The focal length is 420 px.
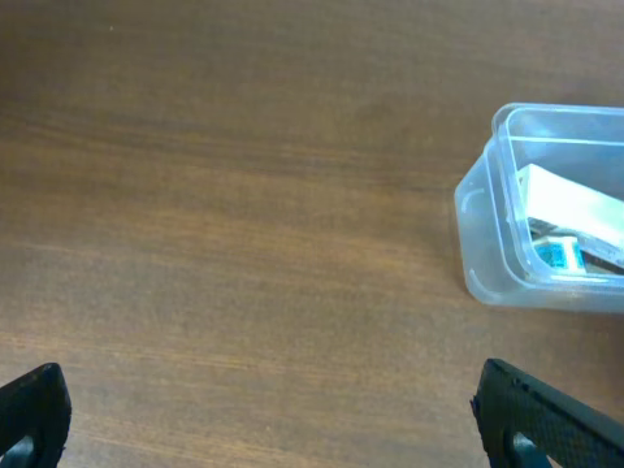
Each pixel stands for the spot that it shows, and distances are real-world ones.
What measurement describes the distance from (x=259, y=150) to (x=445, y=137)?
18.0cm

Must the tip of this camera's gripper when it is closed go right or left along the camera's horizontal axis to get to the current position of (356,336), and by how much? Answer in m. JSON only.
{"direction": "right", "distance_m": 0.043}

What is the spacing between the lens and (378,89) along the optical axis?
0.43 m

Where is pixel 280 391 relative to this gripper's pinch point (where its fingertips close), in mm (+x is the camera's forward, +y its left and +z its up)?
(212, 15, -81)

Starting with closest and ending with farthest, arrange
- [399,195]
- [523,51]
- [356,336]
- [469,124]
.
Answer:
[356,336] → [399,195] → [469,124] → [523,51]

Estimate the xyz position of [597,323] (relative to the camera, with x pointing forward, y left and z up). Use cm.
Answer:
(36.1, -23.1, -7.3)

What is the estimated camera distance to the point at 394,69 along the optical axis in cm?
44.4

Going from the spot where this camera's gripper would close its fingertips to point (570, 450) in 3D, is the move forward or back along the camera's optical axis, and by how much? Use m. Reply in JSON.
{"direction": "back", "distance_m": 0.025}

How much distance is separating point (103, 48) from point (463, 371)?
446mm

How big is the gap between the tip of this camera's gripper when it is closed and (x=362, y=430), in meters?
0.24

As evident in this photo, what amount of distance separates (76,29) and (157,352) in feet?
1.14

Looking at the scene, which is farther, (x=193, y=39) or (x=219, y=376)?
(x=193, y=39)

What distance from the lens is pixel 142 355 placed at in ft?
0.99

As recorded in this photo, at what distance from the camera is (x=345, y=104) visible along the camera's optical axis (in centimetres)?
41.8

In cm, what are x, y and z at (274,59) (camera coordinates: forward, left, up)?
(43.1, 3.9, 17.9)

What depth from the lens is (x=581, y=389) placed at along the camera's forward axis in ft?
1.11

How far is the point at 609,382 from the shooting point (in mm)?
342

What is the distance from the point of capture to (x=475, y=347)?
340mm

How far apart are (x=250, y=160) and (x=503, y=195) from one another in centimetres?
20.8

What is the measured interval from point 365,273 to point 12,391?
0.969ft

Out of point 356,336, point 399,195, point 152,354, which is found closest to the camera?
point 152,354

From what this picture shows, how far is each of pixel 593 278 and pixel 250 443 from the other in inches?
9.83

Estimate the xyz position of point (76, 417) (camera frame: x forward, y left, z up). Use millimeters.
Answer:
(281, 166, -129)

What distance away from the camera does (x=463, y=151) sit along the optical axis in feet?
1.35

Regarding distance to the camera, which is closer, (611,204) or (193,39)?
(611,204)

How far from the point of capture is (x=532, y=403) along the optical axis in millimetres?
79

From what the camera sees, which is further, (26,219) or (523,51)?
(523,51)
